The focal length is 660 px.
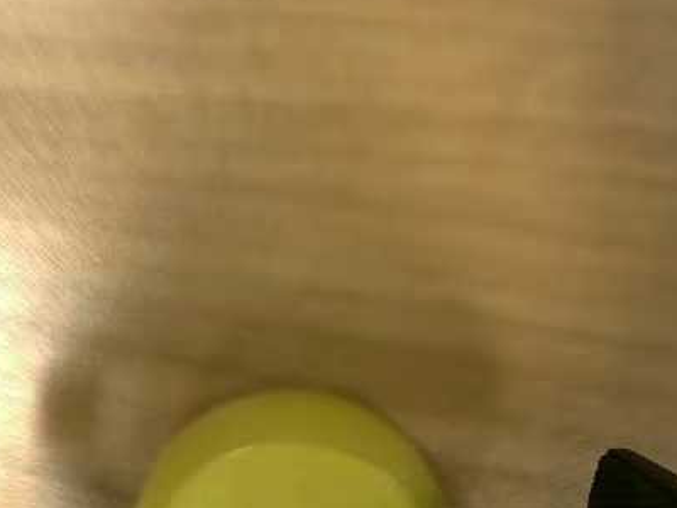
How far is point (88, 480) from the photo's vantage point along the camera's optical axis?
110 mm

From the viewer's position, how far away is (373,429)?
100 mm

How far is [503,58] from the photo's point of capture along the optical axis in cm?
10.8

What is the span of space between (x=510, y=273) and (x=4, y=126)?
0.286ft

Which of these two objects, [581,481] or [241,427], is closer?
[241,427]

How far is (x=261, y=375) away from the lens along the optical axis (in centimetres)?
11.0

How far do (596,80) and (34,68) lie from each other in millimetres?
91

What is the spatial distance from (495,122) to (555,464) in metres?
0.06

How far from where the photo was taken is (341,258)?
109 millimetres

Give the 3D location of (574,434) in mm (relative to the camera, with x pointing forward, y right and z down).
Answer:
(115, 39, 30)

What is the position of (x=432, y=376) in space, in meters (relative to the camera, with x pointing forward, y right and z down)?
(0.113, 0.015, 0.021)

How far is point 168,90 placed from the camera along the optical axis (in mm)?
105

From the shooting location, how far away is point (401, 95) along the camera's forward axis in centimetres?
10.7

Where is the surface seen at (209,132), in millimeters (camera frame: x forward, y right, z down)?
(106, -21, -20)

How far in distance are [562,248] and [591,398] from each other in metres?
0.03

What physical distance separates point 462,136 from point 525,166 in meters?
0.01

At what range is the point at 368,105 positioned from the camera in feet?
0.35

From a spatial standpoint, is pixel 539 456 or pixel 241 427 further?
pixel 539 456

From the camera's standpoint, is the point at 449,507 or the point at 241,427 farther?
the point at 449,507

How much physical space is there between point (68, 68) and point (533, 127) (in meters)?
0.08

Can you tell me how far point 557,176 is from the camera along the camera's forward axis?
0.11 meters
